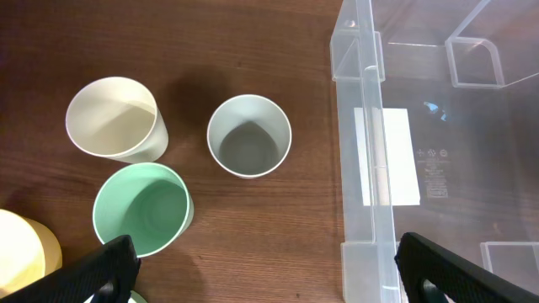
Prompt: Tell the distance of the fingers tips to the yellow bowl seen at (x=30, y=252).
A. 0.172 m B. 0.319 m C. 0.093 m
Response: B

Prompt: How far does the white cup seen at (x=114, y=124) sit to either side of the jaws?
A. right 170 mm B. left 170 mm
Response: B

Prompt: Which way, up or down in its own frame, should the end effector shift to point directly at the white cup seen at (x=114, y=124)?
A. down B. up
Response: A

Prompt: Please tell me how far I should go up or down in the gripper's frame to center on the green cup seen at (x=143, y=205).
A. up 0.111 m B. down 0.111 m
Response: B

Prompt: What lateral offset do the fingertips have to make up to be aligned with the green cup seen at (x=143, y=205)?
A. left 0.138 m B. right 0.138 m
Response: A

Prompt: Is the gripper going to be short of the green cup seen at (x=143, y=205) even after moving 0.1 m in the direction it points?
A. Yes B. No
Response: A

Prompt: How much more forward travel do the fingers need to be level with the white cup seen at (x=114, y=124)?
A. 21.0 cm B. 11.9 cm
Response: A

